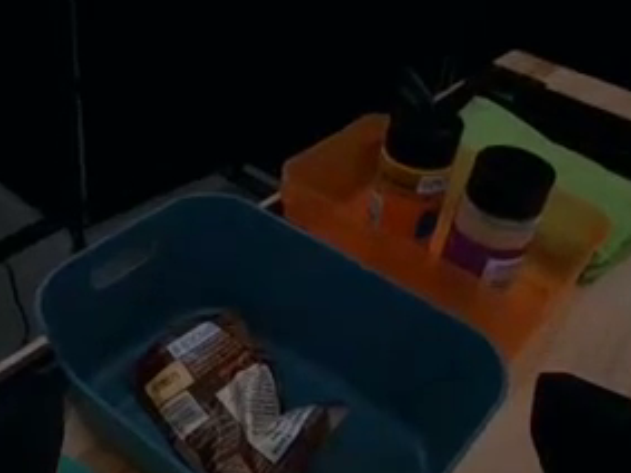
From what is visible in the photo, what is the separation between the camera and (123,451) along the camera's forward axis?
1.137 ft

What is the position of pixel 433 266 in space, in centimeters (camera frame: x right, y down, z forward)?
(6.9, 1.8, 43.7)

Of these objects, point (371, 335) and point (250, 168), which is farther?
point (250, 168)

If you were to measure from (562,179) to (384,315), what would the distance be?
0.310m

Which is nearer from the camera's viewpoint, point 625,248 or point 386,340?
point 386,340

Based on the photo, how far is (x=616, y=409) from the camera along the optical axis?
3.71 inches

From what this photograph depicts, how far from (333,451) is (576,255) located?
0.767ft

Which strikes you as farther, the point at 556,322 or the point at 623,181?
the point at 623,181

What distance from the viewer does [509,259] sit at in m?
0.435

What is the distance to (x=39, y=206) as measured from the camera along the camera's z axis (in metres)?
1.902

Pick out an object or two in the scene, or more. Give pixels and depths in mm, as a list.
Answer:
- blue bin (415,360): 380 mm
- brown packet (226,402): 359 mm

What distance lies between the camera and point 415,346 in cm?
37.8

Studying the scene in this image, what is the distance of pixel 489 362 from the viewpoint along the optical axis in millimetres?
348

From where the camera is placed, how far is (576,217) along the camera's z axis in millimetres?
508

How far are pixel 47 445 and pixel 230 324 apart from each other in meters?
0.306

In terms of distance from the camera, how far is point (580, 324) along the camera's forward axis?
0.501 metres

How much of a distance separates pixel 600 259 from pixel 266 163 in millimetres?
1680

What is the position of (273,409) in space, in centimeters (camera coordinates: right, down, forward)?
(-2.2, 9.0, 37.0)
